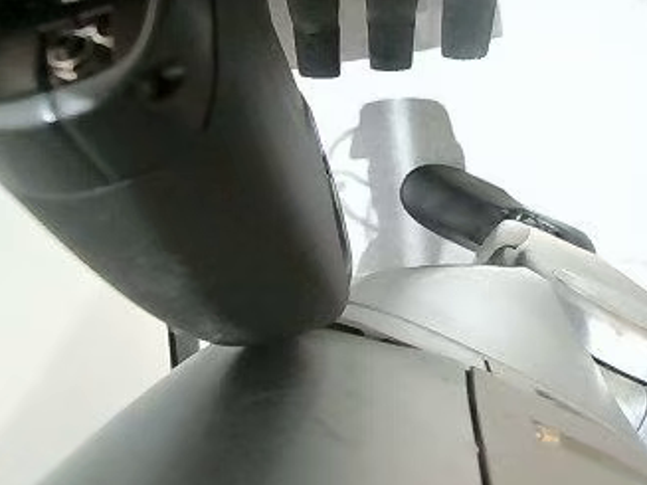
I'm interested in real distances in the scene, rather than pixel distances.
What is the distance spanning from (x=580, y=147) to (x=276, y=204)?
571 mm

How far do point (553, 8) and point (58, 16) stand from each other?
61.0 centimetres

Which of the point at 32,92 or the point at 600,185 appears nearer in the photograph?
the point at 32,92

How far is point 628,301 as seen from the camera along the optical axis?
294 millimetres

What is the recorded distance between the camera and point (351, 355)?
4.24 inches

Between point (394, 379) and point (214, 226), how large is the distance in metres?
0.05

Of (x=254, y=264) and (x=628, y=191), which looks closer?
(x=254, y=264)

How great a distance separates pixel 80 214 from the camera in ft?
0.19

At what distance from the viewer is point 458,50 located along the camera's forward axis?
0.16 meters

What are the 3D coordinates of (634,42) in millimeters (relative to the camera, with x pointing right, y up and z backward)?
(297, 191, -545)

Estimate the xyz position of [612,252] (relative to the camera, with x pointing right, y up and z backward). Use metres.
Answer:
(0.280, -0.009, -0.575)

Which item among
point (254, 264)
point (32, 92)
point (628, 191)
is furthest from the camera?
point (628, 191)

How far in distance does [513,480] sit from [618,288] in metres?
0.27

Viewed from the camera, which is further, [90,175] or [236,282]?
[236,282]

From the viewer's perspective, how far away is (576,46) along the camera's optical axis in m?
0.56

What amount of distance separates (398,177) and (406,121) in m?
0.06

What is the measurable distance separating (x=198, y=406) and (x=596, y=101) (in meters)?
0.57

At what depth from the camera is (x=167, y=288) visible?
0.07m

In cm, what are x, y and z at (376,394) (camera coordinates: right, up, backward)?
(0.9, -2.4, -9.8)

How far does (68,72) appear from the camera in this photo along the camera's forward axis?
0.05 metres

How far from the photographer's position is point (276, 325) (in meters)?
0.09

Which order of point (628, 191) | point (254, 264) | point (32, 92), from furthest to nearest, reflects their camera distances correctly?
1. point (628, 191)
2. point (254, 264)
3. point (32, 92)

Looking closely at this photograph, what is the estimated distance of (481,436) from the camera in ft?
0.30
